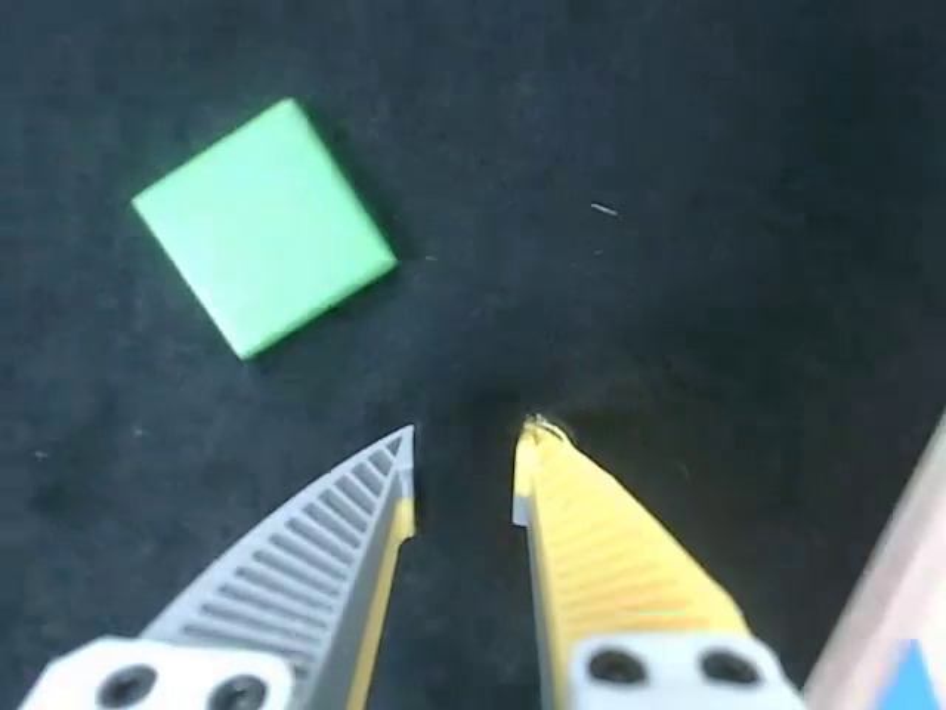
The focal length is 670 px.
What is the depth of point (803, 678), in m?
0.150
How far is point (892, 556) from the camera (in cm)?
14.4
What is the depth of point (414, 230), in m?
0.133
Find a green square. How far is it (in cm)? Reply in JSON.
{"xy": [263, 225], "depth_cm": 12.1}
